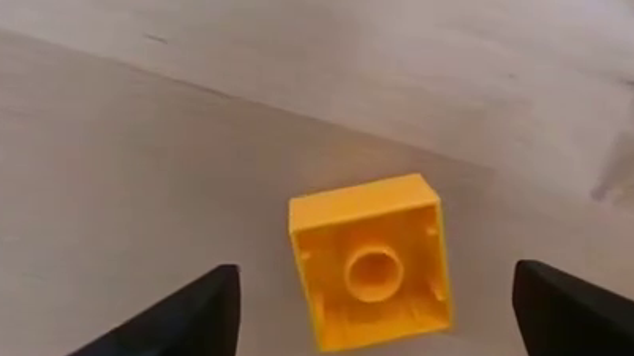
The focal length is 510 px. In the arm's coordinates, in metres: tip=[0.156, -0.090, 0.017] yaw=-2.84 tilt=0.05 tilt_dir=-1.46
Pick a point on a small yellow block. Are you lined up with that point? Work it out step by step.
Small yellow block: at (366, 227)
Going straight down, the gripper lands at: (380, 276)
Gap right in the picture: about -0.003 m
Gap up in the picture: about 0.013 m
Picture right, in the arm's axes = (cos(yaw), sin(yaw)) = (cos(-2.84), sin(-2.84)) = (-0.955, -0.297)
Picture up, in the arm's axes = (-sin(yaw), cos(yaw)) = (0.297, -0.955)
Move = gap right * picture right + gap up * picture up = -0.003 * (-0.955, -0.297) + 0.013 * (0.297, -0.955) = (0.007, -0.012) m
Goal = tip + move = (0.156, -0.090) + (0.007, -0.012) = (0.163, -0.102) m
Distance to move = sqrt(0.007^2 + (-0.012)^2) = 0.014 m
Lined up (within 0.02 m)? 0.014 < 0.02, so yes
